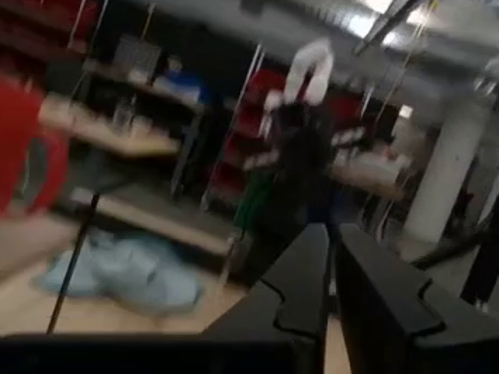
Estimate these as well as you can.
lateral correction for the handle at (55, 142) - Left
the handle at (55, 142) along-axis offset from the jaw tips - 16.1 centimetres
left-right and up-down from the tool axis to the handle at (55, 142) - 15.4 centimetres left, then 2.1 centimetres down
